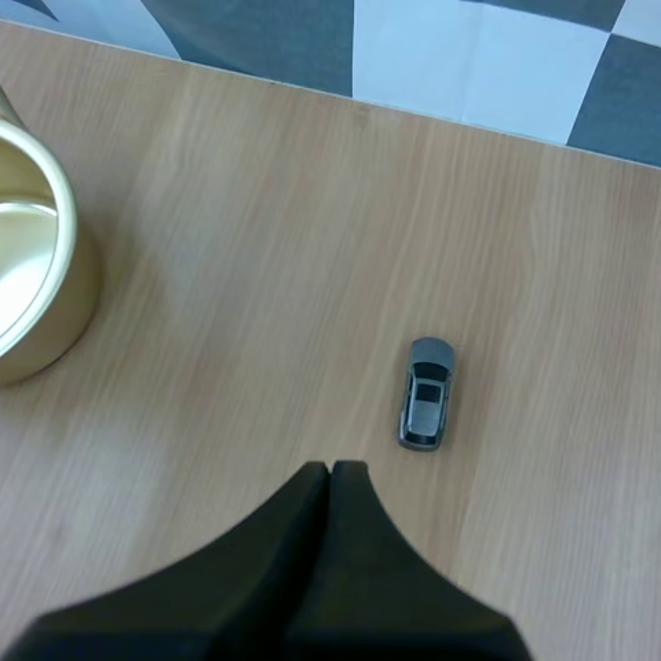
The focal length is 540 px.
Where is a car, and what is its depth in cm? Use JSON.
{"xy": [433, 357], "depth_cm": 31.9}
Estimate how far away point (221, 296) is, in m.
0.344
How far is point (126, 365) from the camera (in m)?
0.332
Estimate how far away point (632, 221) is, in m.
0.359
